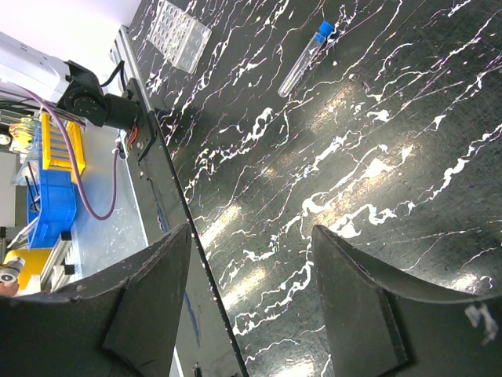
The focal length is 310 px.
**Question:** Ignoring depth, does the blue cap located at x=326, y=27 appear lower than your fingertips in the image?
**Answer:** nope

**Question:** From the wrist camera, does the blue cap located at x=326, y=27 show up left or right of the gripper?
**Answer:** right

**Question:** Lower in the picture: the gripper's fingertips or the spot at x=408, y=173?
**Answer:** the gripper's fingertips

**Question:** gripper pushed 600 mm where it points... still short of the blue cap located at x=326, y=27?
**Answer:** nope

